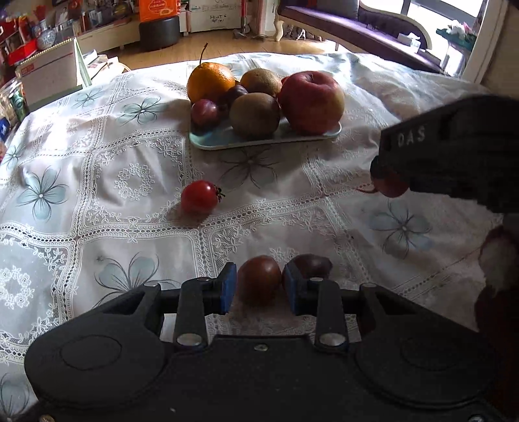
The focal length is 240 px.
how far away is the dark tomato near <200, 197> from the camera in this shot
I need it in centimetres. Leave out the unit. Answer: 22.2
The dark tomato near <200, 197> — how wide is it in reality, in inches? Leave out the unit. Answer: 1.3
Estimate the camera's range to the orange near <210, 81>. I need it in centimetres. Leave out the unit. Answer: 26.8
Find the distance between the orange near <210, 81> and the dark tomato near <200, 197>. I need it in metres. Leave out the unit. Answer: 0.157
